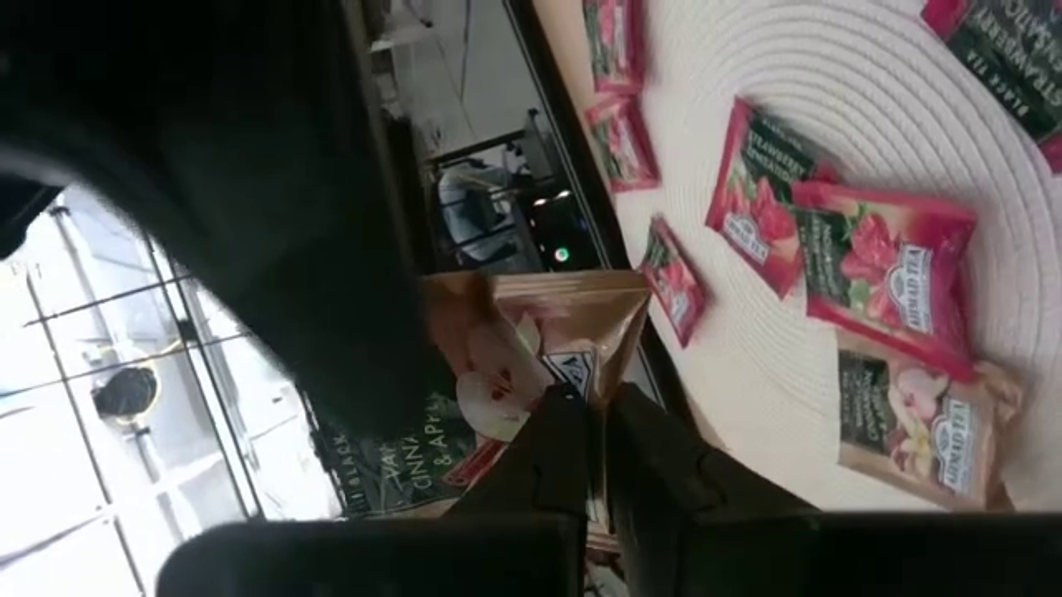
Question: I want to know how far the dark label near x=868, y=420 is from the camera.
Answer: 236 millimeters

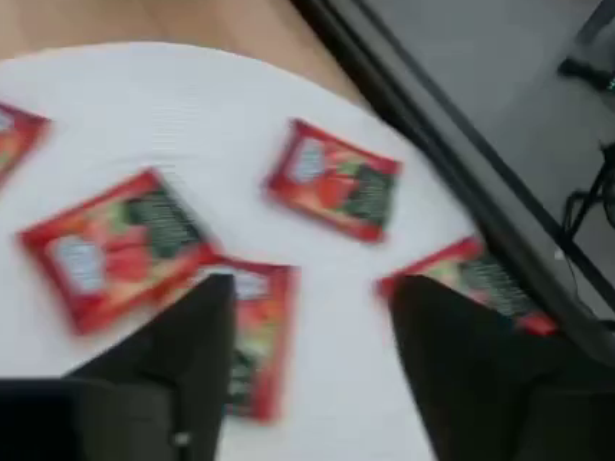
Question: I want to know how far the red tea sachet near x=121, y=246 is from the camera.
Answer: 229 millimeters

